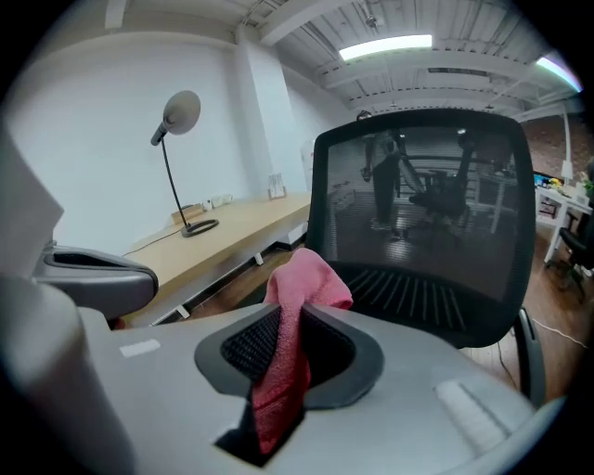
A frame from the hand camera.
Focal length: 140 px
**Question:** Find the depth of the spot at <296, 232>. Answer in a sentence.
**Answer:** From the viewpoint of this photo, the spot at <296, 232> is 172.1 centimeters away.

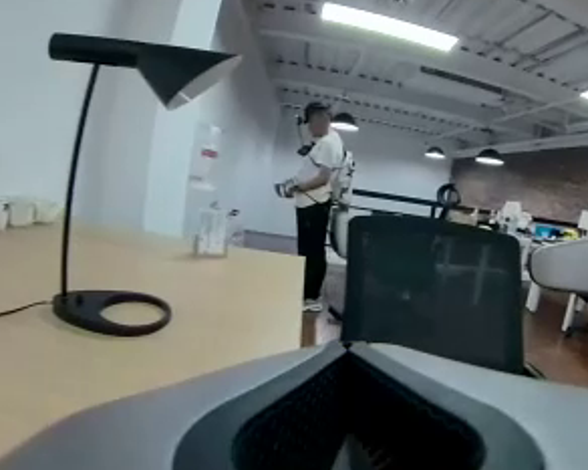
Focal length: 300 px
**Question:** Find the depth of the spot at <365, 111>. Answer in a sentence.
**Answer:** From the viewpoint of this photo, the spot at <365, 111> is 466.6 centimeters away.

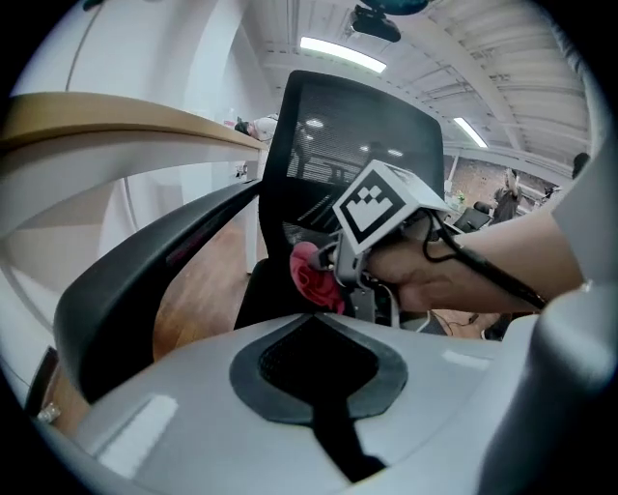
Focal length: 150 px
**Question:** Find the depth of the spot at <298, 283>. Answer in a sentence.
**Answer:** From the viewpoint of this photo, the spot at <298, 283> is 22.0 centimeters away.

